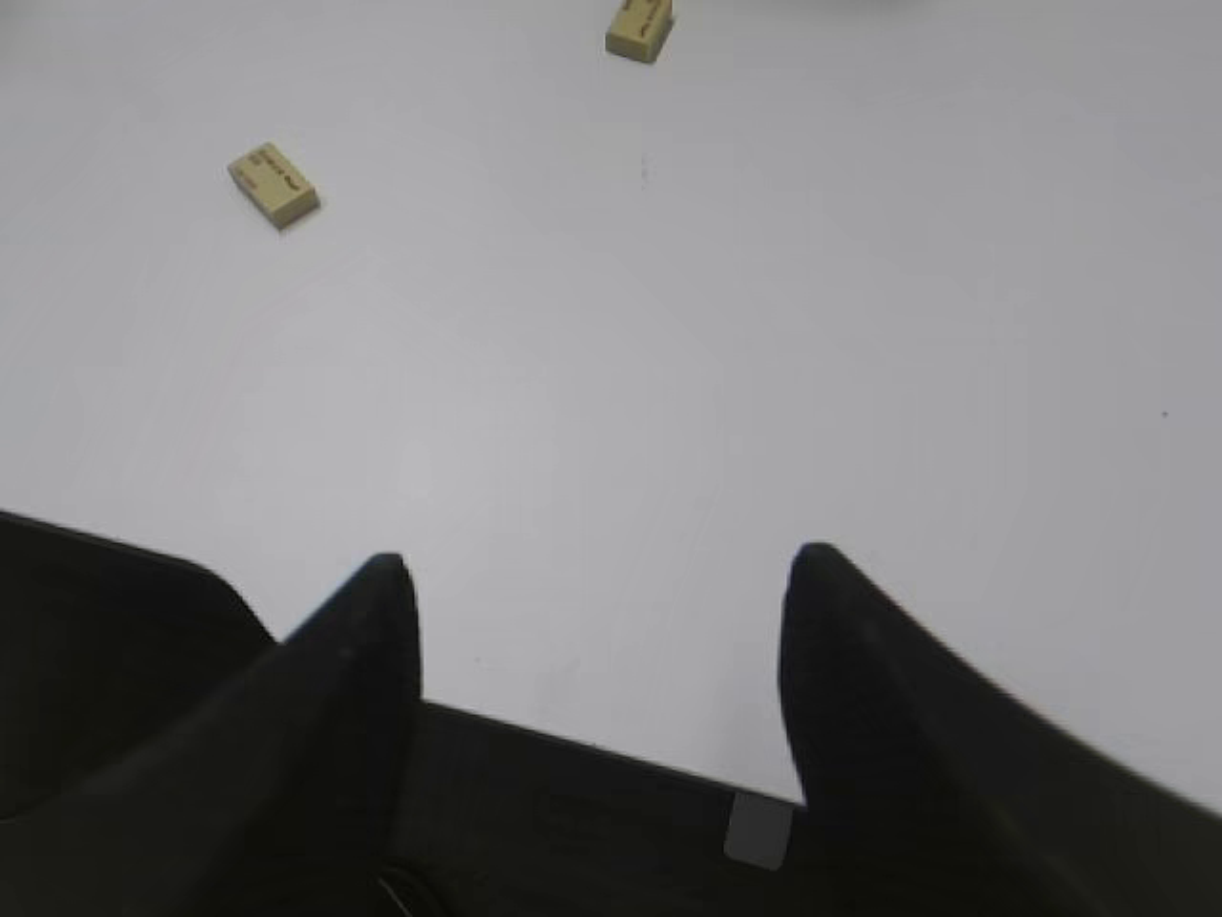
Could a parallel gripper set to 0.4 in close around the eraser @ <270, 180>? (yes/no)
no

